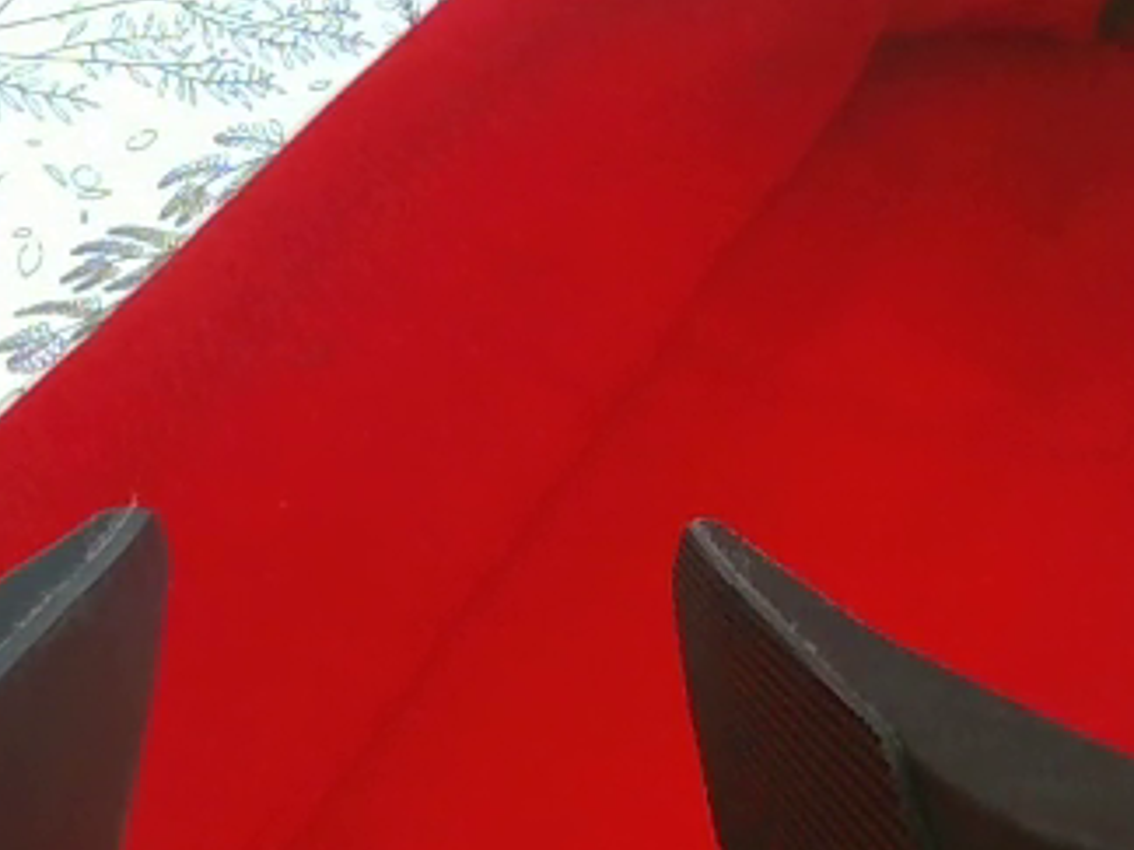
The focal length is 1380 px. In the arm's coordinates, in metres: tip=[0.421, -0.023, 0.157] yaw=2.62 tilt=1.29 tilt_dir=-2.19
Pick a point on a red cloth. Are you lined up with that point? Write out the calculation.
Red cloth: pixel (764, 211)
Where the gripper would land if lowered vertically: (205, 728)
Gap right in the picture ≈ 0.137 m
Gap up in the picture ≈ 0.139 m
Picture right, in the arm's axes = (cos(yaw), sin(yaw)) = (cos(2.62), sin(2.62)) = (-0.867, 0.498)
Picture up, in the arm's axes = (-sin(yaw), cos(yaw)) = (-0.498, -0.867)
Move = gap right × picture right + gap up × picture up = 0.137 × (-0.867, 0.498) + 0.139 × (-0.498, -0.867) = (-0.188, -0.052) m
Target = tip + move = (0.421, -0.023) + (-0.188, -0.052) = (0.233, -0.075) m
Length of the move = √((-0.188)² + (-0.052)²) = 0.195 m
Lined up (within 0.02 m)? 0.195 ≥ 0.02, so no
